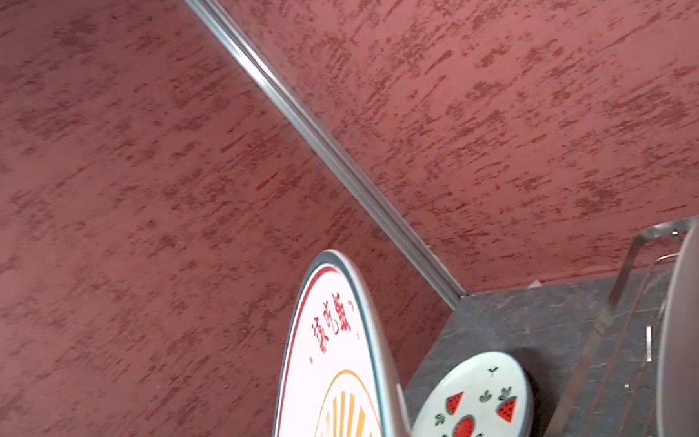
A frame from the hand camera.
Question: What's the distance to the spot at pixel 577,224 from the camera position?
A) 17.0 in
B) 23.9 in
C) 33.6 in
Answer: B

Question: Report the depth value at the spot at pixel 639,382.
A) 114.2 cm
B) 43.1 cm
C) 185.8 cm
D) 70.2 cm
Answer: B

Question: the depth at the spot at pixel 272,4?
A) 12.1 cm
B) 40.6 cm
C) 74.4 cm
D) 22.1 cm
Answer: C

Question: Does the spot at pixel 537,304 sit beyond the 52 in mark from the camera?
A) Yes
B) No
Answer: B

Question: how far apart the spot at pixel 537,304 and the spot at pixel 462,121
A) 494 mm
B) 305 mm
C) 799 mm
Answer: B

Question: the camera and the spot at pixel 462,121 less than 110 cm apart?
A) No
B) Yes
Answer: B

